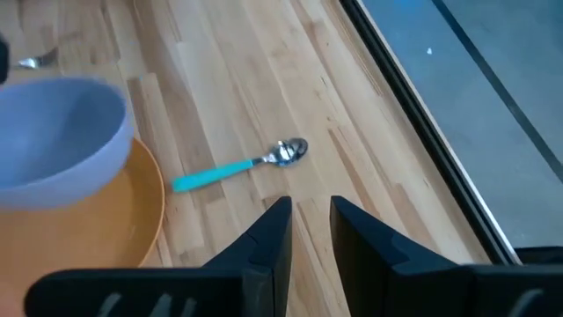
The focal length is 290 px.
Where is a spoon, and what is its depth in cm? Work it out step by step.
Position in the image: (237, 165)
Edges: (171, 182), (307, 147)
Span in the image = sqrt((307 - 171)^2 + (182 - 147)^2) = 140 px
Real span ≈ 19.7 cm
Distance = focal length * real span / span in the image = 290 * 19.7 / 140 = 40.8 cm
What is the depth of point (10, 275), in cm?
32.6
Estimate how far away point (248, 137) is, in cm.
42.9
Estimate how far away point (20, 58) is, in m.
0.431
